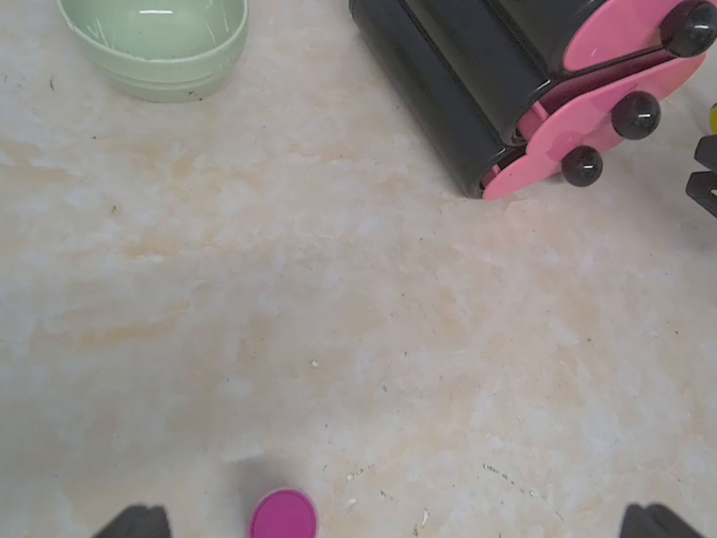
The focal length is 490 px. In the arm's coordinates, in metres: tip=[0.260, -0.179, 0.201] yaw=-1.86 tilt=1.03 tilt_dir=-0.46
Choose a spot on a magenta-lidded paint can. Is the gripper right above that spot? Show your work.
Magenta-lidded paint can: at (284, 528)
Spot straight below the gripper: (287, 534)
Error right in the picture ≈ -0.002 m
Error up in the picture ≈ 0.003 m
Picture right, in the arm's axes = (cos(yaw), sin(yaw)) = (cos(-1.86), sin(-1.86)) = (-0.285, -0.958)
Picture up, in the arm's axes = (-sin(yaw), cos(yaw)) = (0.958, -0.285)
Move = error right × picture right + error up × picture up = -0.002 × (-0.285, -0.958) + 0.003 × (0.958, -0.285) = (0.003, 0.001) m
New position = tip + move = (0.260, -0.179) + (0.003, 0.001) = (0.263, -0.178) m
Distance to move = √(0.003² + 0.001²) = 0.003 m
Lined up (within 0.02 m)? 0.003 < 0.02, so yes
